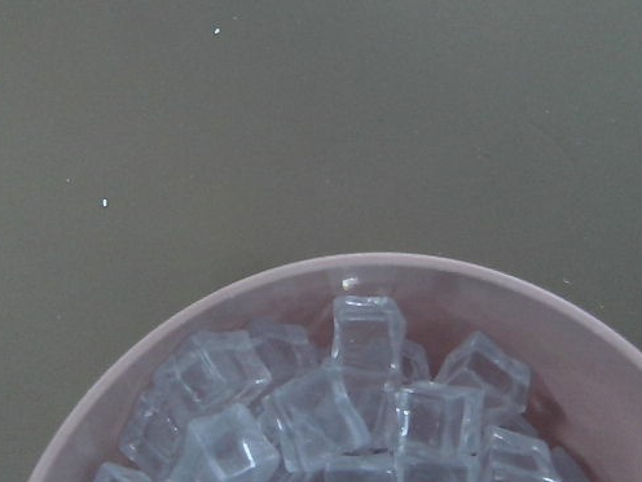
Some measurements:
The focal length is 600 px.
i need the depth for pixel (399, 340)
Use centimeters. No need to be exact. 19 centimeters
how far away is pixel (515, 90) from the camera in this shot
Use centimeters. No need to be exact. 27 centimeters
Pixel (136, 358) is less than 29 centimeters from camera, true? yep
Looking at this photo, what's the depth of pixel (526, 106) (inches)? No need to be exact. 11 inches
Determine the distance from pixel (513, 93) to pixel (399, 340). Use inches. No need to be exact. 6 inches
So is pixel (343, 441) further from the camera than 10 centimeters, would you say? yep
